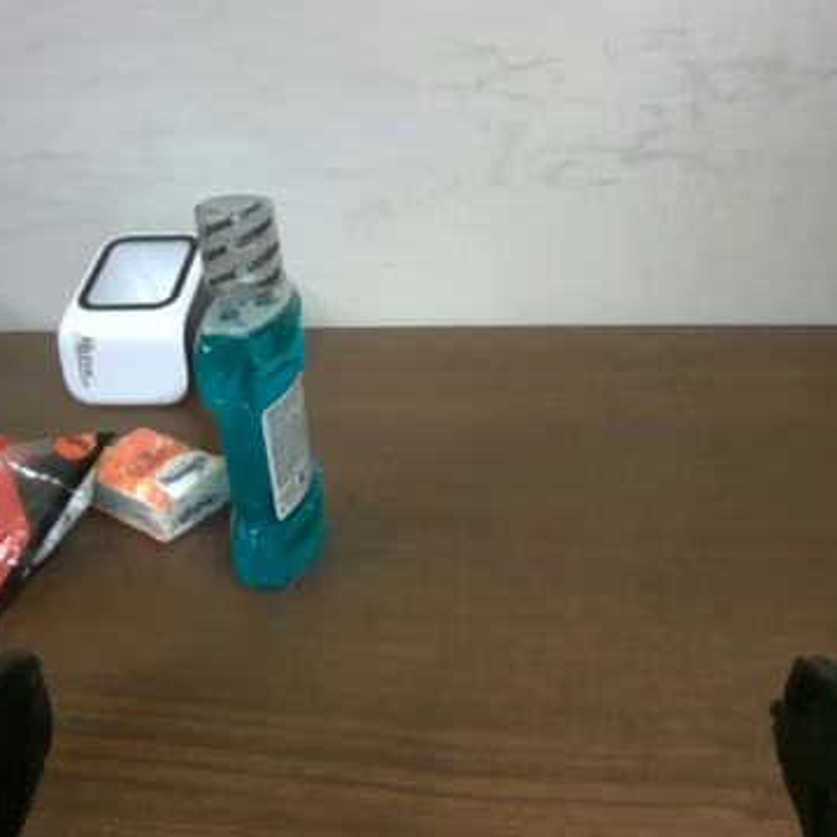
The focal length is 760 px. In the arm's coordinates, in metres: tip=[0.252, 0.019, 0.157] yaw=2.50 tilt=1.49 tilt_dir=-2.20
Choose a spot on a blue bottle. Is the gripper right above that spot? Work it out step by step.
Blue bottle: pixel (254, 347)
Where the gripper would land: below the picture
Offset right in the picture: about -0.066 m
Offset up in the picture: about 0.207 m
Picture right, in the arm's axes = (cos(yaw), sin(yaw)) = (cos(2.50), sin(2.50)) = (-0.801, 0.598)
Picture up, in the arm's axes = (-sin(yaw), cos(yaw)) = (-0.598, -0.801)
Move = offset right * picture right + offset up * picture up = -0.066 * (-0.801, 0.598) + 0.207 * (-0.598, -0.801) = (-0.071, -0.205) m
Target = tip + move = (0.252, 0.019) + (-0.071, -0.205) = (0.181, -0.186) m
Length of the move = sqrt((-0.071)^2 + (-0.205)^2) = 0.217 m
Lined up (within 0.02 m)? 0.217 >= 0.02, so no
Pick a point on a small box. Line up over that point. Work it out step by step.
Small box: pixel (161, 480)
Where the gripper would land: below the picture
Offset right in the picture: about -0.141 m
Offset up in the picture: about 0.260 m
Picture right, in the arm's axes = (cos(yaw), sin(yaw)) = (cos(2.50), sin(2.50)) = (-0.801, 0.598)
Picture up, in the arm's axes = (-sin(yaw), cos(yaw)) = (-0.598, -0.801)
Move = offset right * picture right + offset up * picture up = -0.141 * (-0.801, 0.598) + 0.260 * (-0.598, -0.801) = (-0.043, -0.293) m
Target = tip + move = (0.252, 0.019) + (-0.043, -0.293) = (0.209, -0.274) m
Length of the move = sqrt((-0.043)^2 + (-0.293)^2) = 0.296 m
Lined up before the move (within 0.02 m)? 0.296 >= 0.02, so no
